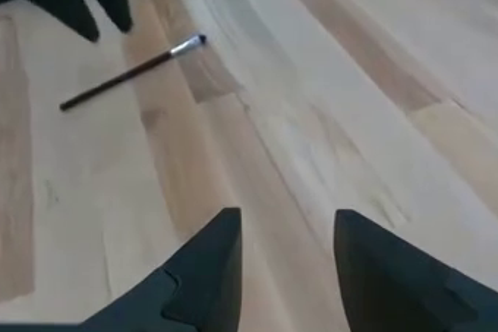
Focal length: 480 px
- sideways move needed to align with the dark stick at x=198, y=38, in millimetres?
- Estimate: 51 millimetres left.
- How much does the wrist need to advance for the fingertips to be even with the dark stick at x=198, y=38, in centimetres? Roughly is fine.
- It's 34 centimetres.
